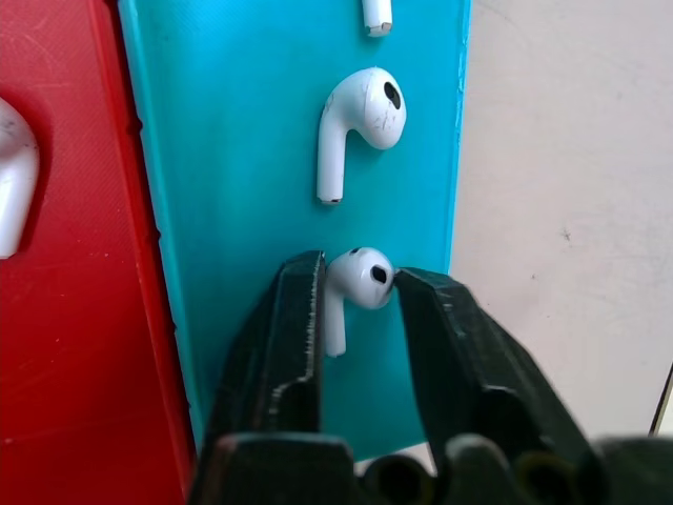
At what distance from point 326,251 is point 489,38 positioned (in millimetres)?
68

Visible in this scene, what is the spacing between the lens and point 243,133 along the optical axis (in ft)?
0.290

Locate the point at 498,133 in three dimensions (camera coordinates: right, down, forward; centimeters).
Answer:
(4.6, -3.2, 11.4)

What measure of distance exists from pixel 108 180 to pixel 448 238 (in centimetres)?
8.5

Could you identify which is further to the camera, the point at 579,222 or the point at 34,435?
the point at 579,222

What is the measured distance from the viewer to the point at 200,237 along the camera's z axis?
0.288 feet

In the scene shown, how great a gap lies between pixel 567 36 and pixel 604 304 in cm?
9.7

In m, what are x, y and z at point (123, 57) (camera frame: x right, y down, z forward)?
(-0.035, -0.032, 0.070)

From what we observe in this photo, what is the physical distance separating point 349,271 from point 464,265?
0.048 metres

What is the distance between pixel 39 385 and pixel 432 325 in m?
0.087

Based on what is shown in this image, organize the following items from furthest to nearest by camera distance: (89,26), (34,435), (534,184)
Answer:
(534,184), (34,435), (89,26)

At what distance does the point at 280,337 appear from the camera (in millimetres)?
63

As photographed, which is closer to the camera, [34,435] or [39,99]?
[39,99]

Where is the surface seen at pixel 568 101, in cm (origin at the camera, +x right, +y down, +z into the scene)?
(6.9, -4.3, 12.1)

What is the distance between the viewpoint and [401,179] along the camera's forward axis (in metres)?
0.104

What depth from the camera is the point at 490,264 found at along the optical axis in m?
0.128

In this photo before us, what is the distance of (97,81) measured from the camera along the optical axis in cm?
7.7

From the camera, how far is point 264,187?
9.3 cm

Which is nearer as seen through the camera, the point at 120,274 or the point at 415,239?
the point at 120,274

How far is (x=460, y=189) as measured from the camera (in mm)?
114

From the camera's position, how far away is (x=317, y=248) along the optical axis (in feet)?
0.332

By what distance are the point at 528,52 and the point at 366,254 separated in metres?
0.072

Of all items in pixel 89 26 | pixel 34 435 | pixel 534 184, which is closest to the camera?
pixel 89 26
